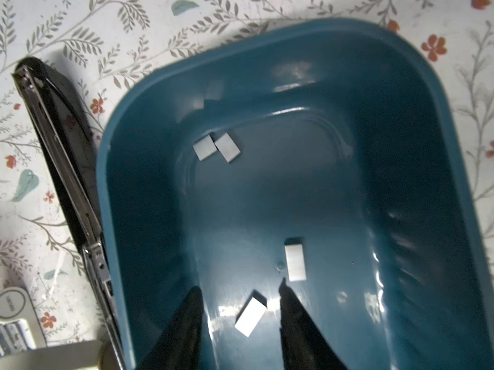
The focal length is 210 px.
> Using the camera's axis convention (x right, y down, z forward), give the vector in cm that goes from the gripper's fingertips to the staples.
(0.8, 4.4, 5.9)
> Give me the position of the black stapler, taking the gripper's closed fingertip point as the reference, in cm along the camera axes (x right, y down, z forward).
(-13.0, -8.0, 5.7)
